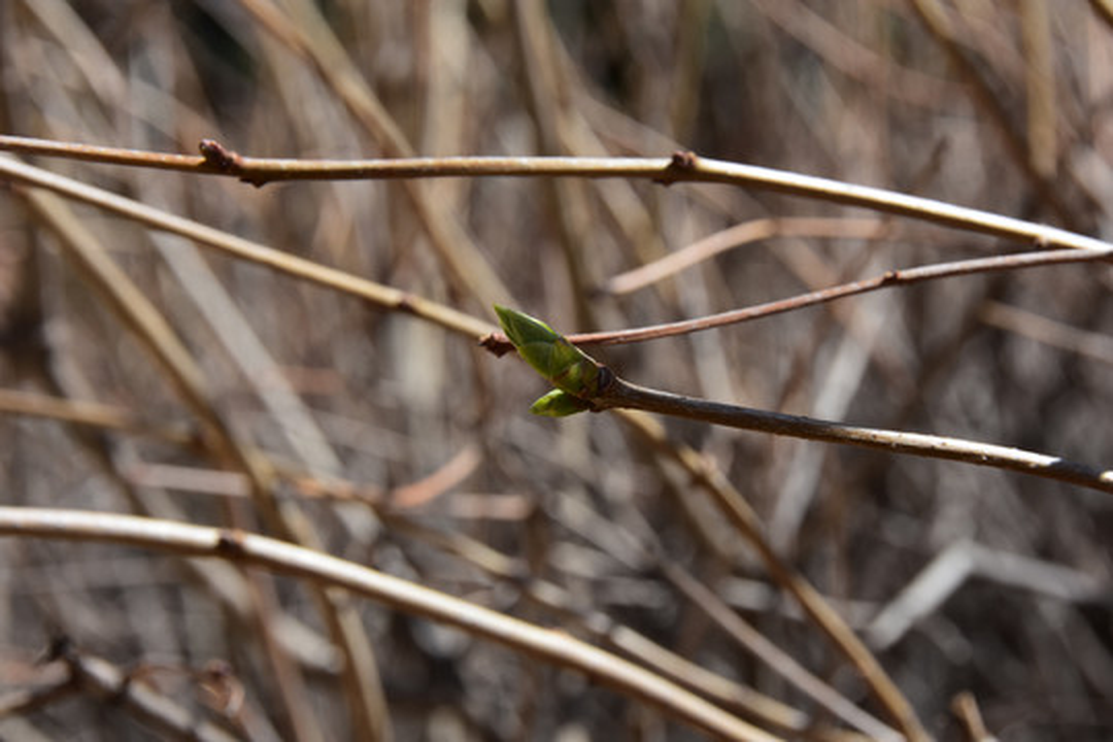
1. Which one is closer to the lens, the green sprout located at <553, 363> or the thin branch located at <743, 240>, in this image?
green sprout
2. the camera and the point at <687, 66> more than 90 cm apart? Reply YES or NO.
NO
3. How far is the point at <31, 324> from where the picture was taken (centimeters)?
39.9
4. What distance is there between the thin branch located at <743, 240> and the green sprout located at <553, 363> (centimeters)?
13.1
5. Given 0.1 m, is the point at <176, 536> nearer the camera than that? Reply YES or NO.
NO
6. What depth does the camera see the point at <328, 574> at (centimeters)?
25.0
